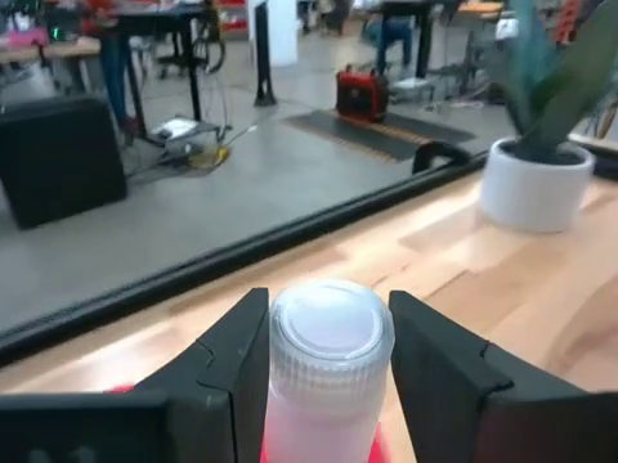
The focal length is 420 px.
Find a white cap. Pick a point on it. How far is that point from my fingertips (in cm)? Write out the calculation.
Where the fingertips would meet: pixel (330, 308), depth ≈ 11.0 cm
White cap: pixel (332, 328), depth ≈ 9.8 cm
Forward = object depth − fingertip depth = 9.8 − 11.0 = -1.2 cm
Right of the fingertips ≈ -0.1 cm
Down from the fingertips ≈ 0.3 cm
Straight-line distance = √(forward² + right² + down²) = √((-1.2)² + (-0.1)² + 0.3²) = 1.2 cm
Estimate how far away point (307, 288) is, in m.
0.107
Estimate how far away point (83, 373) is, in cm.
28.0
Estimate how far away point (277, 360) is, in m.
0.098
